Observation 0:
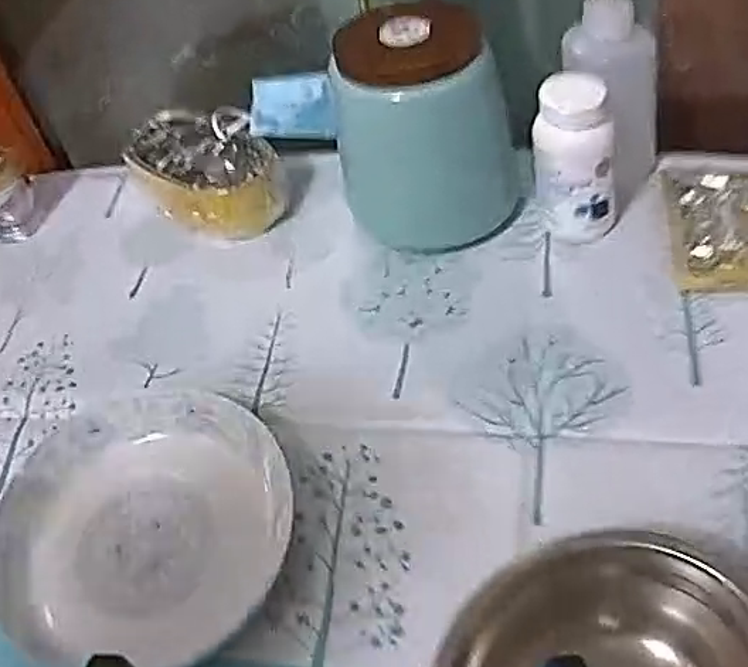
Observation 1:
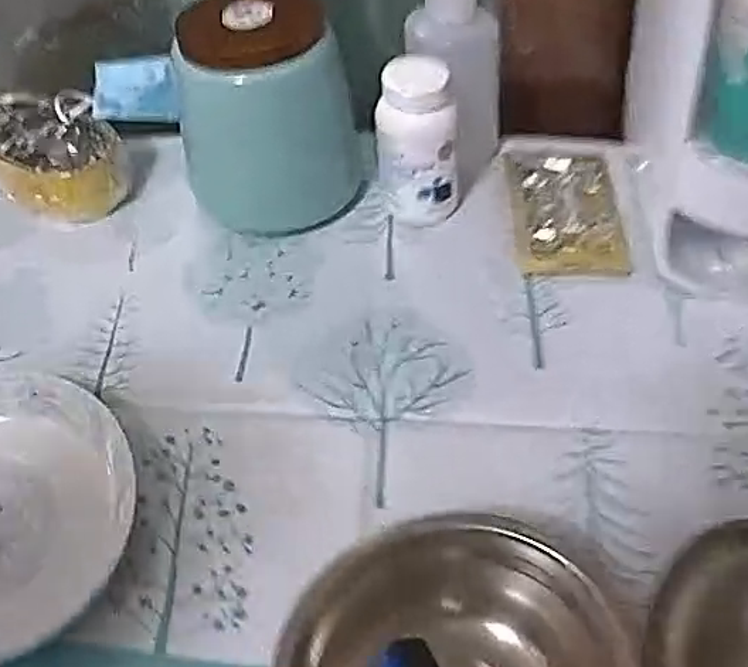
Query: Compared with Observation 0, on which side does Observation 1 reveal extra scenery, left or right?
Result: right
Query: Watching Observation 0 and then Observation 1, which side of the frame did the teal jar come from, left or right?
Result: right
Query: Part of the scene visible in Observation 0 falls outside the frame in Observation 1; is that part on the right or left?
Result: left
